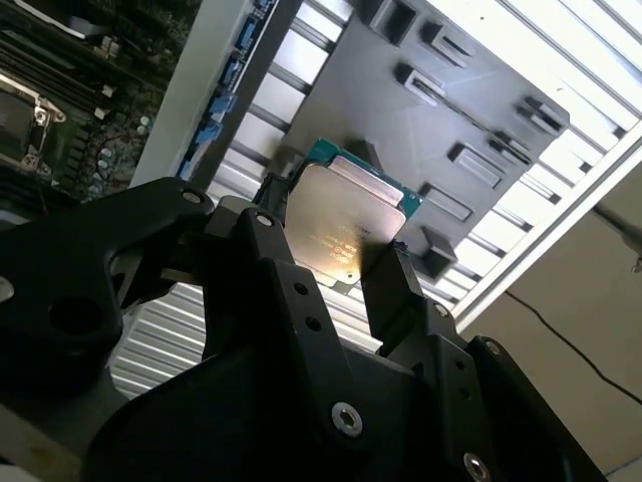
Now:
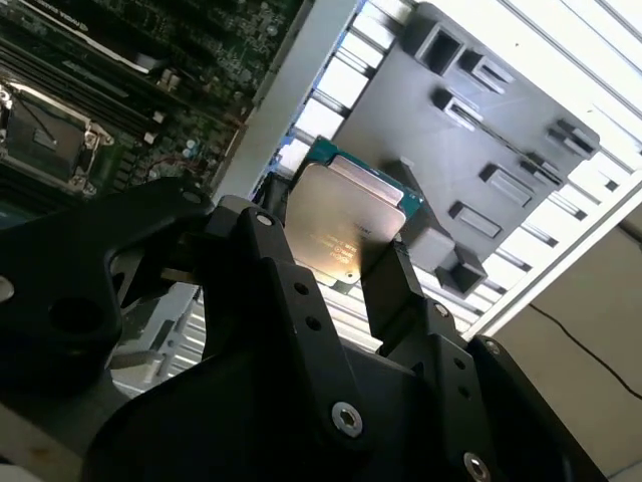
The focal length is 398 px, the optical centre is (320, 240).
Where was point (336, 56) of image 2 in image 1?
[292, 28]
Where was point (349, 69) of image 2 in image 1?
[308, 43]
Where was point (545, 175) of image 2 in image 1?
[513, 154]
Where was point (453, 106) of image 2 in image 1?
[415, 81]
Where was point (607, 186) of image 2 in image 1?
[581, 168]
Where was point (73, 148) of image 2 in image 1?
[23, 124]
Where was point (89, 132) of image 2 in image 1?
[39, 108]
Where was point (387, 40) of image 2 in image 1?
[345, 11]
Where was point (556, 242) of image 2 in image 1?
[531, 227]
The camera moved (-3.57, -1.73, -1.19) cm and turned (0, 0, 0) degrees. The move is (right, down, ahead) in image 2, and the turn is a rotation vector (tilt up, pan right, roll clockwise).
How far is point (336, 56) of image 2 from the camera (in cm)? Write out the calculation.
Same point in image 1: (292, 28)
Lens distortion: small
Without the rotation = (292, 28) rotated by (0, 0, 0) degrees = (292, 28)
Shift in x = 292 - 336 = -44 px
Pixels from centre = 292 - 320 = -28 px
Depth = (focal length × move right - pixels from centre × move ahead) / shift = (398 × (-3.57) - (-28) × (-1.19)) / (-44) = (-1420.86 - 33.32) / (-44) = -1454.18 / (-44) = 33.0 cm
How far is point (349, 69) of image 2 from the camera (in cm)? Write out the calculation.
Same point in image 1: (308, 43)
Lens distortion: small
Without the rotation = (308, 43) rotated by (0, 0, 0) degrees = (308, 43)
Shift in x = 308 - 349 = -41 px
Pixels from centre = 308 - 320 = -12 px
Depth = (focal length × move right - pixels from centre × move ahead) / shift = (398 × (-3.57) - (-12) × (-1.19)) / (-41) = (-1420.86 - 14.28) / (-41) = -1435.14 / (-41) = 35.0 cm
